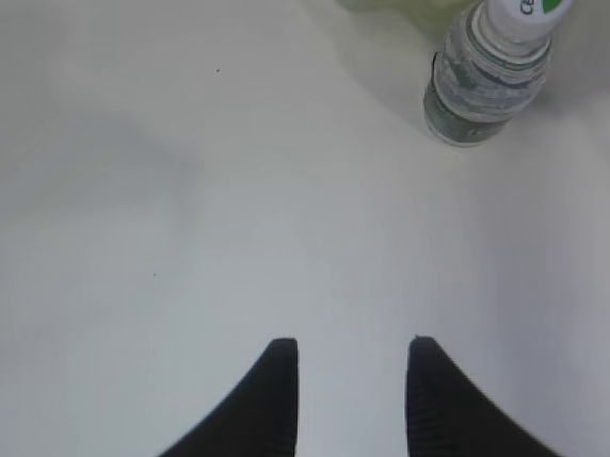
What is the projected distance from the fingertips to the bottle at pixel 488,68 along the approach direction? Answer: ~169 millimeters
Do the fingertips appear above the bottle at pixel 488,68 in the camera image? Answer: No
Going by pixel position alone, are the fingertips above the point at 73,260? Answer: No
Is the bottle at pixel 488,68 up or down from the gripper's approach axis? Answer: Up
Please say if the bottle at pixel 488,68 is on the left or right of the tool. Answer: Right
